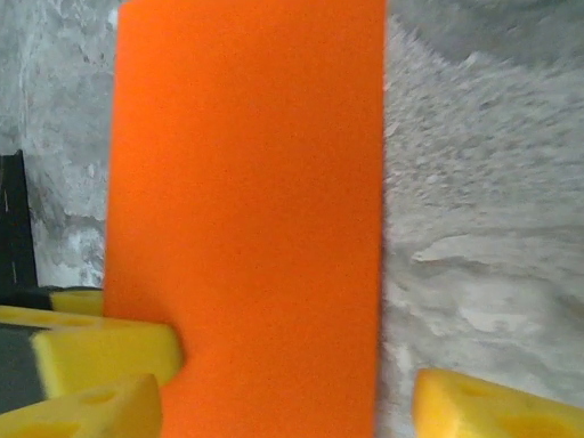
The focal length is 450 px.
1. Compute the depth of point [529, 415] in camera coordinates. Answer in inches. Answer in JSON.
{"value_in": 2.8}
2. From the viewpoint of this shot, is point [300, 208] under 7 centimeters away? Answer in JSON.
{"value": false}
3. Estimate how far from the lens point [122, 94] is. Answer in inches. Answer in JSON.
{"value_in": 5.8}
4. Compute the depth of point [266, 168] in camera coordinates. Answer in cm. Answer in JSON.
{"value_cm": 13.8}
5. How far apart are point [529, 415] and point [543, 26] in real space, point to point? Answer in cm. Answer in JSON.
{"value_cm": 8.6}
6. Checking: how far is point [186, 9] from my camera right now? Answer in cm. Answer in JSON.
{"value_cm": 14.0}
